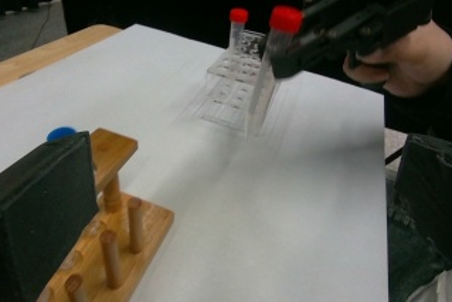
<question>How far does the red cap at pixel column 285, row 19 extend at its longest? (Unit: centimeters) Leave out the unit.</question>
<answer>2.1</answer>
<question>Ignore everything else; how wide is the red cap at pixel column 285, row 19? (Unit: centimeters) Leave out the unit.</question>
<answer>1.5</answer>
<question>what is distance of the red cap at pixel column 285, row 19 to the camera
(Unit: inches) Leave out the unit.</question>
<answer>8.2</answer>
